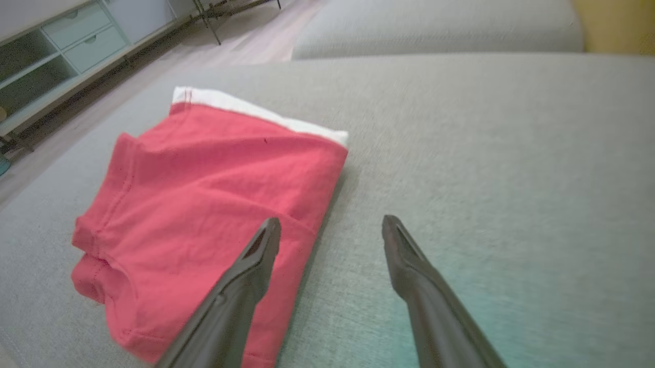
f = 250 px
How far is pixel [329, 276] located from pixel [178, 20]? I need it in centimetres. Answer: 279.7 cm
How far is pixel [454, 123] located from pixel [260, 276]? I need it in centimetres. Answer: 19.4 cm
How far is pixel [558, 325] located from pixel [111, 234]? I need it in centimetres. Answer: 24.6 cm
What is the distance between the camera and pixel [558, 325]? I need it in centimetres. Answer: 11.2 cm
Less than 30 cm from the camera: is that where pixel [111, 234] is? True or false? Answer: true
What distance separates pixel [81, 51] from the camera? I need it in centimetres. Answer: 154.0 cm
